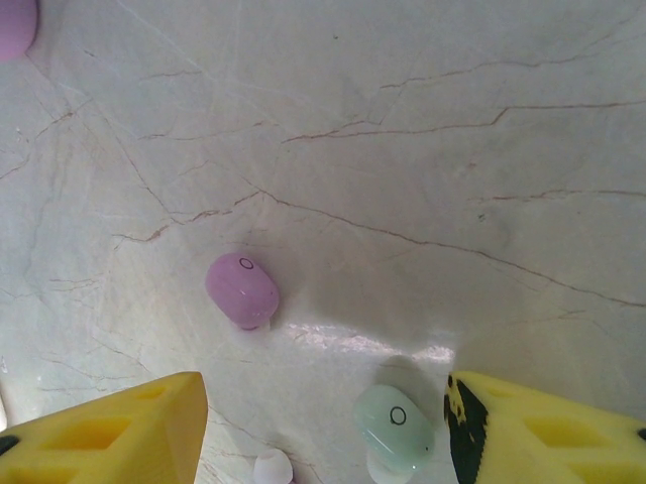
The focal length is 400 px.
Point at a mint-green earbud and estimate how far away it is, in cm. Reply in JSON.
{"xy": [396, 431], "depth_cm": 9.4}
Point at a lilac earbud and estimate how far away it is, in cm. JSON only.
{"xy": [240, 287], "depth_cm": 10.3}
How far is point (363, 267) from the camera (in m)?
0.10
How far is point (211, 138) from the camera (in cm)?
11.1
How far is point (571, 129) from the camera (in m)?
0.07
